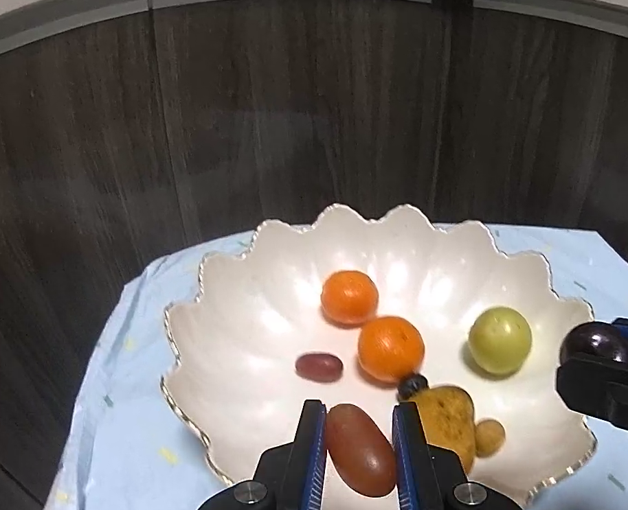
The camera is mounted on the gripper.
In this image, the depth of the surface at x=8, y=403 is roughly 16.7 inches.
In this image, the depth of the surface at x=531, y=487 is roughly 6.3 inches.
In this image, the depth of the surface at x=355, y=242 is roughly 14.3 inches.
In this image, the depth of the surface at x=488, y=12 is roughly 19.9 inches.
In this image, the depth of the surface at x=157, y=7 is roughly 14.0 inches.
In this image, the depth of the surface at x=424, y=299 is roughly 13.6 inches.
